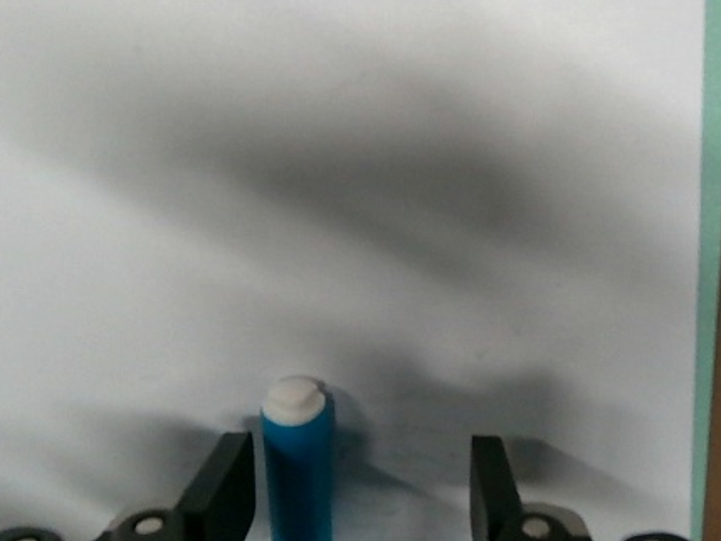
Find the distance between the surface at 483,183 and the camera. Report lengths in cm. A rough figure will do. 15 cm.
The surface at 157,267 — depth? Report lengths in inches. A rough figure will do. 6 in.
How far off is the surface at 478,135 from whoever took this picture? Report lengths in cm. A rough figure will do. 14 cm.
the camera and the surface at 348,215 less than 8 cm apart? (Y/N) N.
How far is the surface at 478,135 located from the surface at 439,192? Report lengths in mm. 16 mm.
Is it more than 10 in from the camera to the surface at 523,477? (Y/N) N.
